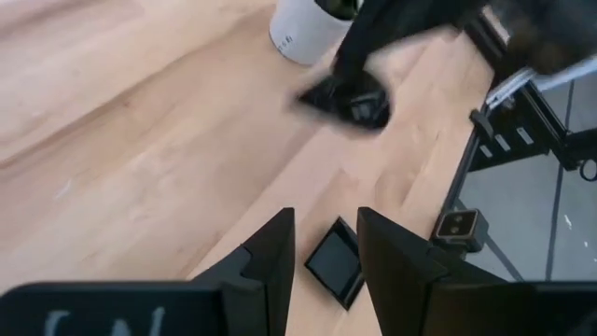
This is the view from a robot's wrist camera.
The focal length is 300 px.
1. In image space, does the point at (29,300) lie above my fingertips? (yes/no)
No.
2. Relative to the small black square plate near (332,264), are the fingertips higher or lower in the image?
Higher.
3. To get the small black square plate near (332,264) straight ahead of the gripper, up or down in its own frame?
Down.
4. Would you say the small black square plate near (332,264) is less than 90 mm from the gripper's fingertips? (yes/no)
No.
